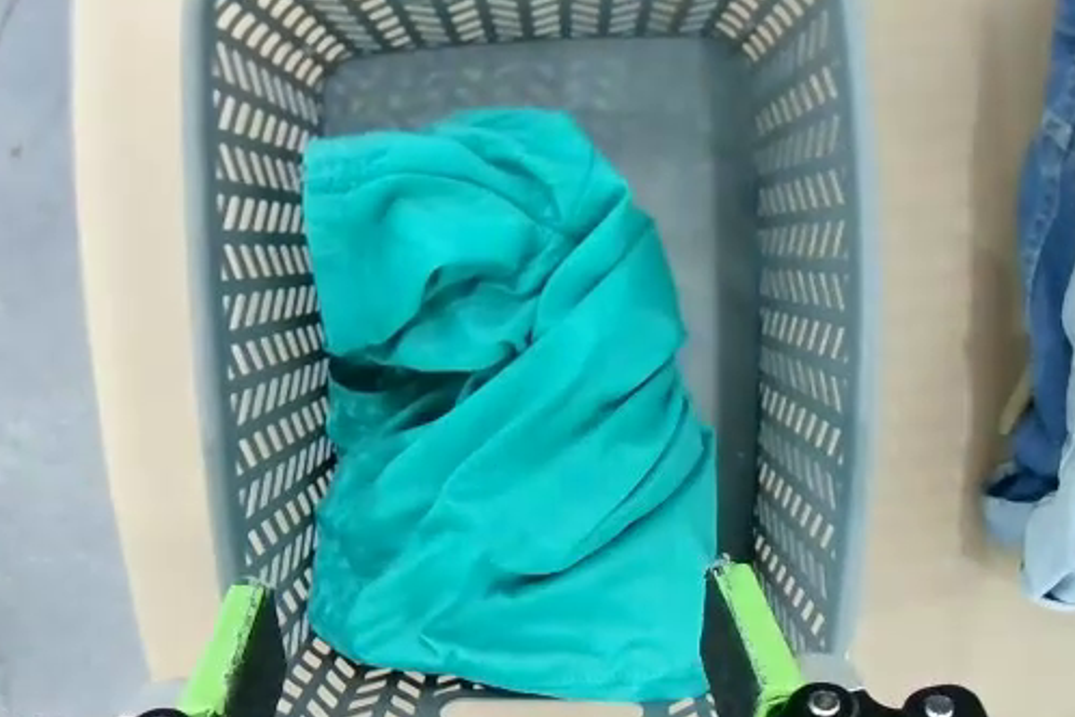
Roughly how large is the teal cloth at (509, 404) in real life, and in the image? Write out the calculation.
Actual size ≈ 22.6 cm
Opposite edges: (505, 110), (514, 689)
Apparent size = √((514 − 505)² + (689 − 110)²) = 579 px
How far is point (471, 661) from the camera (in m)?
0.286
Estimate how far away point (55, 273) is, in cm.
129.7
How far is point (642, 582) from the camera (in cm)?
30.1
